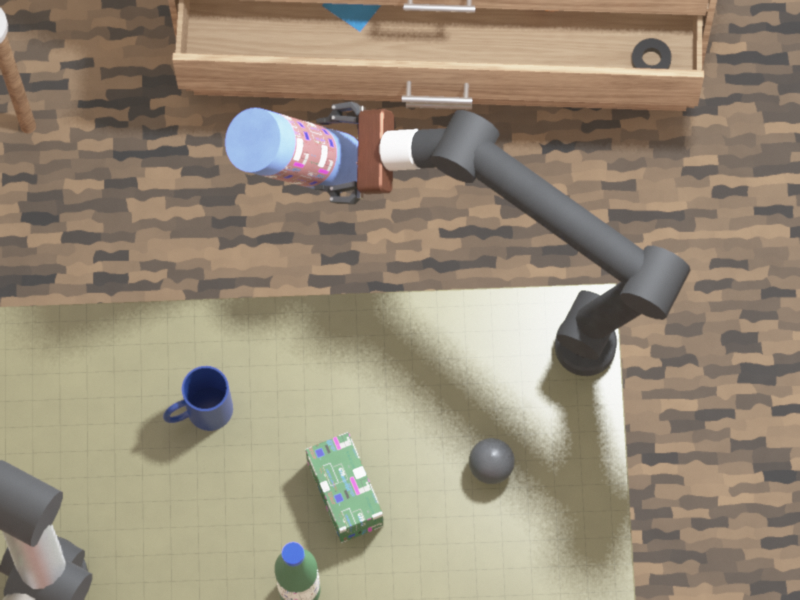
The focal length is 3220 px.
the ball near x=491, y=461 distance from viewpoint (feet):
15
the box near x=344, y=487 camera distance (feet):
15
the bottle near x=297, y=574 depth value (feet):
15
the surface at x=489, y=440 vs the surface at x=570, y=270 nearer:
surface at x=489, y=440
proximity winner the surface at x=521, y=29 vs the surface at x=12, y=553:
surface at x=12, y=553
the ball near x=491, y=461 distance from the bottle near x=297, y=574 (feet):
1
